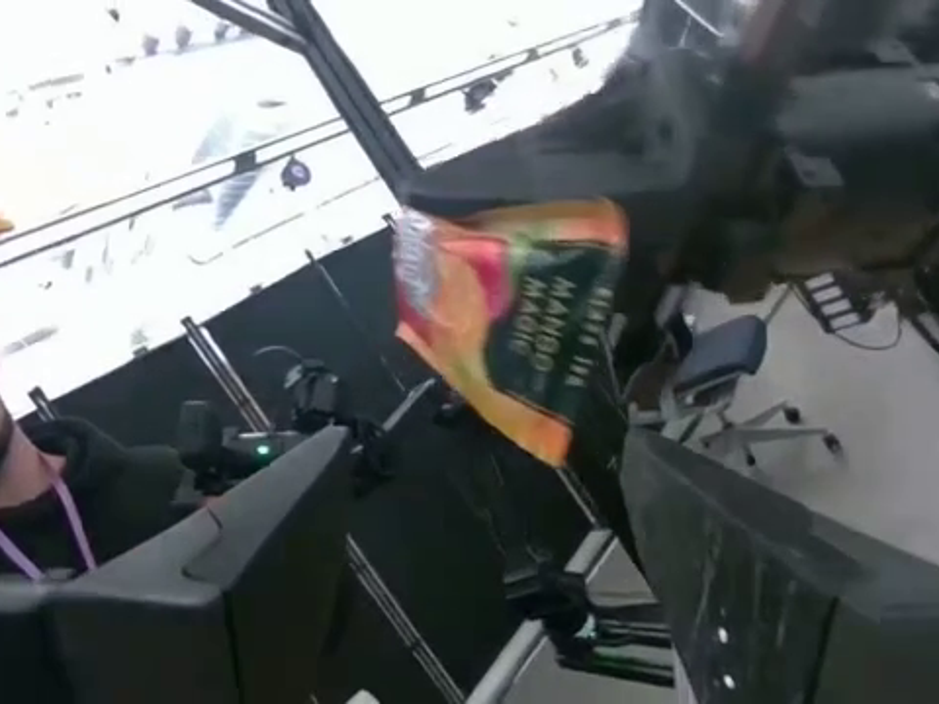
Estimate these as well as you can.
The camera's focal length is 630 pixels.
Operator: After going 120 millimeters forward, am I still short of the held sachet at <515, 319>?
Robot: No
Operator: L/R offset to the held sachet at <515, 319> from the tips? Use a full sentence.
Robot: Lining my fingers up with the held sachet at <515, 319> takes a sideways move of 9 millimeters to the right.
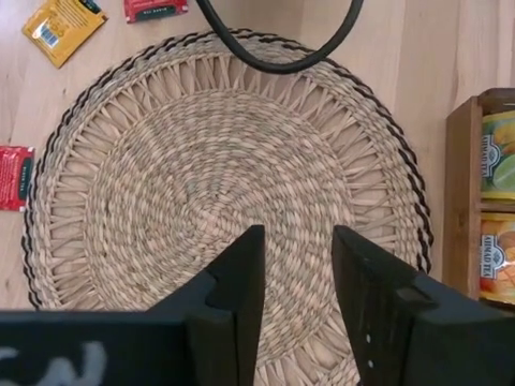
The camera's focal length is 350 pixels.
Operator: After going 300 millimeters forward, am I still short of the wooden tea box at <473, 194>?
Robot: No
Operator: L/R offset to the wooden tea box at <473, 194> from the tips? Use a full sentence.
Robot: Lining my fingers up with the wooden tea box at <473, 194> takes a sideways move of 145 millimeters to the right.
